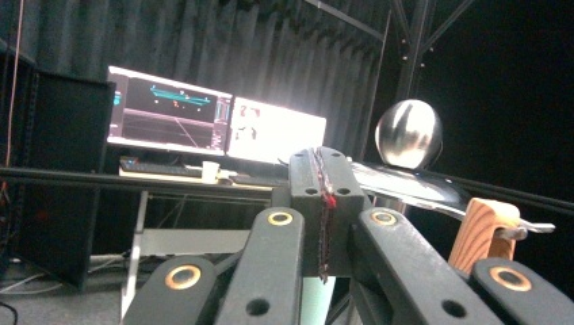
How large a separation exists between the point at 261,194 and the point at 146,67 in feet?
3.783

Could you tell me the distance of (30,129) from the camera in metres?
1.539

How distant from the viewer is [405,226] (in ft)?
0.231

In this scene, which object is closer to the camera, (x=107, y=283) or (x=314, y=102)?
(x=107, y=283)

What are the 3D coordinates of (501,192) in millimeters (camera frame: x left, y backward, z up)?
(-823, -1119, -115)

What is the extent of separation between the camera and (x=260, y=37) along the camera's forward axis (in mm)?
2038

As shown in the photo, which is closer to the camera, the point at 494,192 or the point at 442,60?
the point at 494,192

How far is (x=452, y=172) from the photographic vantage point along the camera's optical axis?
4.374ft

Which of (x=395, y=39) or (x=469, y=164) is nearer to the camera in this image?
(x=469, y=164)

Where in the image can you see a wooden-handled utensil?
(483, 233)

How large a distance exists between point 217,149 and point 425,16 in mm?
1260

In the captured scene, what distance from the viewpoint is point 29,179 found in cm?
82.7

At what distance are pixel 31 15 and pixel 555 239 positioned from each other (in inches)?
96.06

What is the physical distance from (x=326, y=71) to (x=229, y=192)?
1.564 metres

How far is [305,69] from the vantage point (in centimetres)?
223.3

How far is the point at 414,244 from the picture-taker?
64mm

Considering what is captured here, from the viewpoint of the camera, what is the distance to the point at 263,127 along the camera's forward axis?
68.42 inches

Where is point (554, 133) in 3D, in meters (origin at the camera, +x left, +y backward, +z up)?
(-0.937, -1.023, 0.104)
